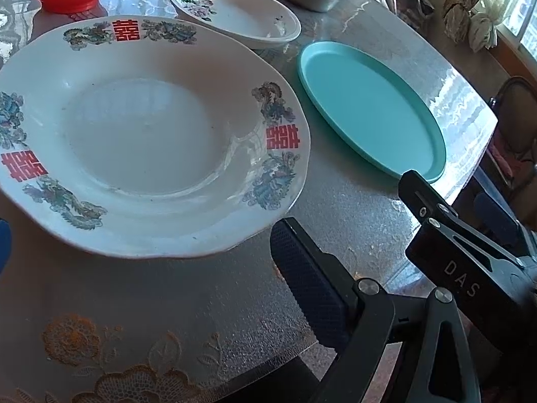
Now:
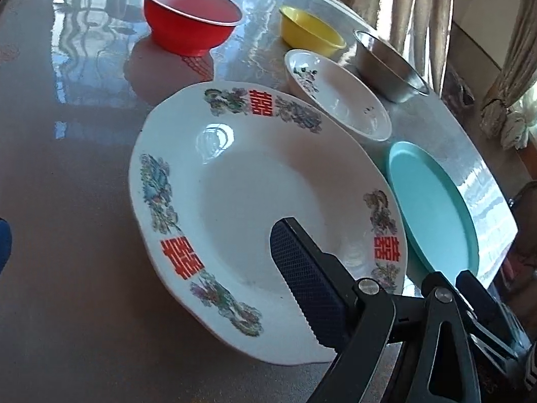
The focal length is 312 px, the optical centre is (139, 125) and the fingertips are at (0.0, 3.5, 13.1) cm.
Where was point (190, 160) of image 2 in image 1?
[53, 92]
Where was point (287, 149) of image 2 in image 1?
[161, 65]
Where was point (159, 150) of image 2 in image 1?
[14, 87]
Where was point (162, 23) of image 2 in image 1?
out of view
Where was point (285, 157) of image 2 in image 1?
[159, 72]
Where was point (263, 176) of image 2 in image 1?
[136, 94]
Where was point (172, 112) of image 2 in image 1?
[30, 56]
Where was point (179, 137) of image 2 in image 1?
[39, 75]
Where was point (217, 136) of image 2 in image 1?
[81, 67]
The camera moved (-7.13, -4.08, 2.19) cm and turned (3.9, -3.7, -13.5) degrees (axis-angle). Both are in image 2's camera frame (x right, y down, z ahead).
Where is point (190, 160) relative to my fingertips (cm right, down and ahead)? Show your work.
In image 1: (53, 92)
Lens distortion: small
Without the rotation = (53, 92) rotated by (-3.9, 3.7, 13.5) degrees = (82, 97)
Shift in x = 82 - 190 = -108 px
Pixels from centre = 82 - 139 = -57 px
Depth = (focal length * move right - pixels from centre * move ahead) / shift = (312 * (-7.13) - (-57) * 2.19) / (-108) = (-2224.56 - (-124.83)) / (-108) = -2099.73 / (-108) = 19.4 cm
Right of the camera = (x - centre x) * depth / focal length = (190 - 139) * 19.4 / 312 = 3.2 cm
Down from the camera = (y - centre y) * depth / focal length = (160 - 125) * 19.4 / 312 = 2.2 cm
Offset = (right, down, depth) - fingertips = (3.2, 2.2, 19.4) - (0.0, 3.5, 13.1) = (3.2, -1.3, 6.3) cm
If I closed now, would that point be between the fingertips? no
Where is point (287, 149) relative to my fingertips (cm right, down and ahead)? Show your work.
In image 1: (161, 65)
Lens distortion: too large to triangulate
Depth ≈ 21.6 cm
Right of the camera ≈ 11.2 cm
Down from the camera ≈ 1.8 cm
Offset = (right, down, depth) - fingertips = (11.2, 1.8, 21.6) - (0.0, 3.5, 13.1) = (11.2, -1.7, 8.5) cm
If I closed now, would that point be between the fingertips? no
